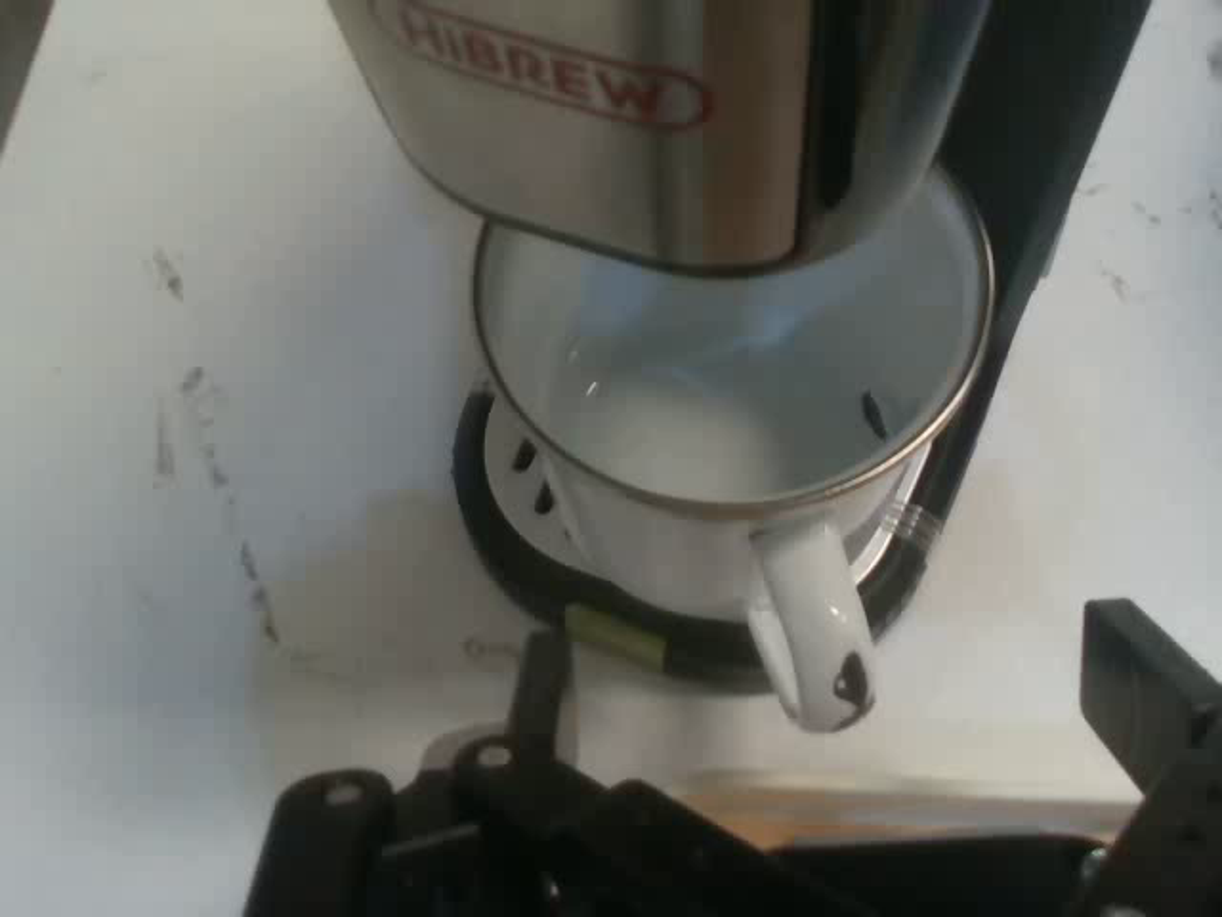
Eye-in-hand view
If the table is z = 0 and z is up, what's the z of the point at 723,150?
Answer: 16.7 cm
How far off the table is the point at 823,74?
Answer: 17.6 cm
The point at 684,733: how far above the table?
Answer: 0.0 cm
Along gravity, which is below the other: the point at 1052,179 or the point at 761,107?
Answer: the point at 1052,179
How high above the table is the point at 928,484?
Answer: 2.2 cm
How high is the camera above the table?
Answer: 26.2 cm
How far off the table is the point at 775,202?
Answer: 15.9 cm
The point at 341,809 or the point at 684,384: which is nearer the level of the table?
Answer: the point at 684,384
